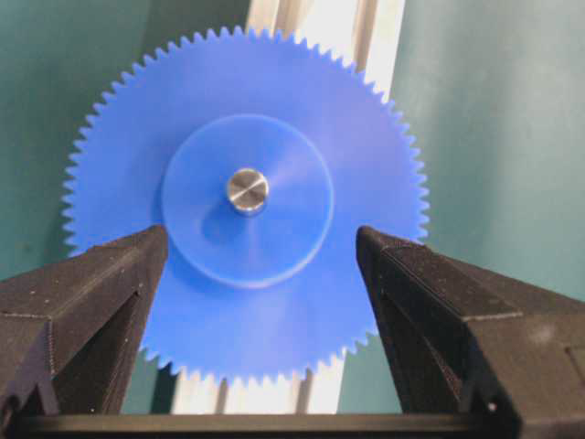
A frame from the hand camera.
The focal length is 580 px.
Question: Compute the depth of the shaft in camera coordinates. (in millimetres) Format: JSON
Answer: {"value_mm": 144}

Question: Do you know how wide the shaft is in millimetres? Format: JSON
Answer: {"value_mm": 10}

